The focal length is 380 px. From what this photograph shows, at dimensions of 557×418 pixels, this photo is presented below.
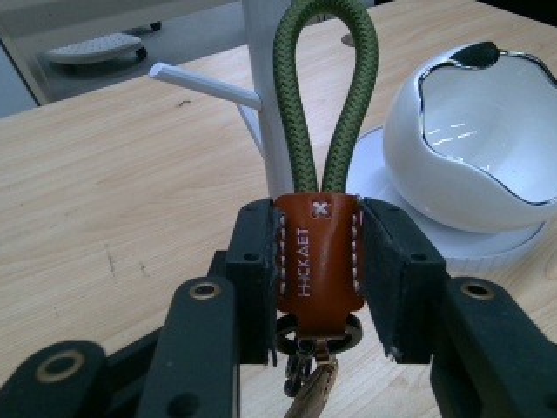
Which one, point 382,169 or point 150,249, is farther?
point 382,169

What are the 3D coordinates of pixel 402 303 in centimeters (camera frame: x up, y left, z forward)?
(-1.9, -2.5, 7.7)

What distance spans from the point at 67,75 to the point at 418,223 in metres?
1.748

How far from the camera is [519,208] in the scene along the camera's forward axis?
0.216 metres

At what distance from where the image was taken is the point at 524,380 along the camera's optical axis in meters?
0.051

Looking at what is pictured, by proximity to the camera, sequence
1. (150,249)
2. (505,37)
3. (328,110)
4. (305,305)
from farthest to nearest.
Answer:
(505,37)
(328,110)
(150,249)
(305,305)

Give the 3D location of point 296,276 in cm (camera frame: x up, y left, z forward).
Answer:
(-1.7, -0.5, 9.5)

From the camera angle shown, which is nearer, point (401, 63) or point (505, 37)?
point (401, 63)

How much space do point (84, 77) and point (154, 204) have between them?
153.4 centimetres

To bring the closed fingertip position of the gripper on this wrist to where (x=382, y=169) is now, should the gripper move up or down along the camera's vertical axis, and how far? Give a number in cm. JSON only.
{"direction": "up", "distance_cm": 4.0}

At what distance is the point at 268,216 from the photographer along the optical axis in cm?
9.3

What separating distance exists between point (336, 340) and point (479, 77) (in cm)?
25.6

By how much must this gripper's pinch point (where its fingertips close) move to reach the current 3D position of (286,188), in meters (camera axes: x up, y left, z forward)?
(0.017, 0.006, 0.093)

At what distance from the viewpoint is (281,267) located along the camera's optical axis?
0.311 ft

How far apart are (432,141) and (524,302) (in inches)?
5.26

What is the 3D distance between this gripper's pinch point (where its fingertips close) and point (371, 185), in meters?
0.215

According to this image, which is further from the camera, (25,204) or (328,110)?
(328,110)

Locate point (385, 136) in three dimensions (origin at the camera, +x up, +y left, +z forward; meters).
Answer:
(0.051, -0.075, 0.265)

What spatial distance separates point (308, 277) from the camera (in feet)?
0.310

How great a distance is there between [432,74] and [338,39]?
324 millimetres

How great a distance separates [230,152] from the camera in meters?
0.373

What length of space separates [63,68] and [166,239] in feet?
5.595

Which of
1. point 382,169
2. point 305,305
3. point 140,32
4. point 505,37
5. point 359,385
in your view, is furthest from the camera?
point 140,32

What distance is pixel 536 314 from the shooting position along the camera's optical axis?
0.246 meters

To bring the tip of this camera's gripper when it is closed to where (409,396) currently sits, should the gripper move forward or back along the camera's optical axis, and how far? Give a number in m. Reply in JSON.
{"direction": "forward", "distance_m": 0.100}

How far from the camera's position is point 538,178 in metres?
0.268

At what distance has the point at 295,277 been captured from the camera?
9.5 cm
